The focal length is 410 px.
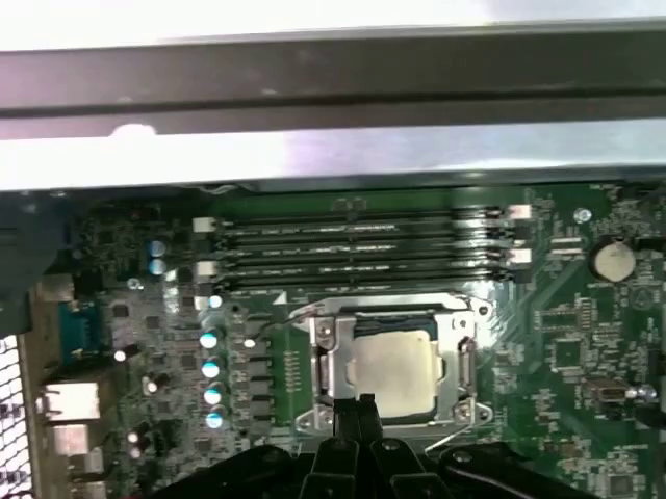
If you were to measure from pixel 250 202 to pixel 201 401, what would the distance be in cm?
10.6

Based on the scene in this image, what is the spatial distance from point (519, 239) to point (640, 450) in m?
0.139

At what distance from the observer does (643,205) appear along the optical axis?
0.209 meters

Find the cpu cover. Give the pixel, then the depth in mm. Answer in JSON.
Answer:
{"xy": [325, 359], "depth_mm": 205}

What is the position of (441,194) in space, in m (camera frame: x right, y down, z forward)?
(0.055, -0.029, 0.205)

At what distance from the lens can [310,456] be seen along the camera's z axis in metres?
0.108

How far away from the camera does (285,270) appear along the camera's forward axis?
0.679 ft

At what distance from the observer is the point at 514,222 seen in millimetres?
193

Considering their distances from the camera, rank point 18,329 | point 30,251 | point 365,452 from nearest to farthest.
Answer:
point 365,452
point 30,251
point 18,329

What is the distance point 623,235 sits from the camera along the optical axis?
0.690 ft

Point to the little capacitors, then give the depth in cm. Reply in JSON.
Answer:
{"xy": [210, 364], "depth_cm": 20.3}

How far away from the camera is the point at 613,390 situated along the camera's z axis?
20.3 centimetres

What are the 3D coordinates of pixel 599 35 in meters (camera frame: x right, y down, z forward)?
(0.037, -0.030, 0.056)

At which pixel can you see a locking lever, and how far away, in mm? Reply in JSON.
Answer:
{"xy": [279, 321], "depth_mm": 210}

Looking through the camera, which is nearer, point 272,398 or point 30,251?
point 30,251

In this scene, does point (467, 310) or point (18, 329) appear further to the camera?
point (467, 310)

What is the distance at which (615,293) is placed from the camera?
21.2 cm

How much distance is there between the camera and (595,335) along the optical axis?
0.214 meters

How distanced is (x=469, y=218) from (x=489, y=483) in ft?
0.438

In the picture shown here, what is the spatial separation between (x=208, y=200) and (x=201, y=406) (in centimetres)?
10.7
